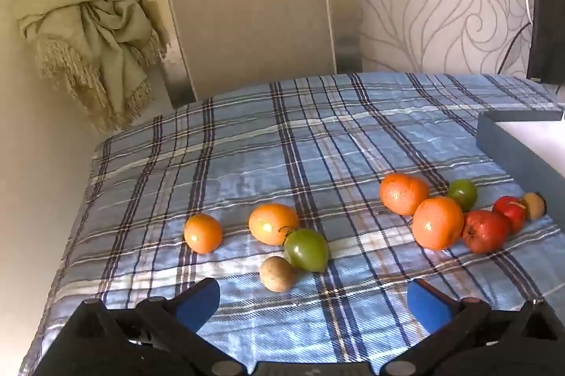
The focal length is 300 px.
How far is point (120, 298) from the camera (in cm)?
20.1
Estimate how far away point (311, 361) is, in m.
0.142
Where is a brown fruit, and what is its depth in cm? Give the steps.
Location: (277, 274)
Edges: (262, 264), (294, 286)
Size in pixels = √((294 - 262)² + (286 - 264)²) = 39 px
Physical size ≈ 2.6 cm
Distance = focal length × physical size / size in pixels = 300 × 2.6 / 39 = 20.0 cm
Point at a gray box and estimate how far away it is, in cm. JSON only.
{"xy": [551, 171], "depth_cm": 18.7}
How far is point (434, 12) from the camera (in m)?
0.511
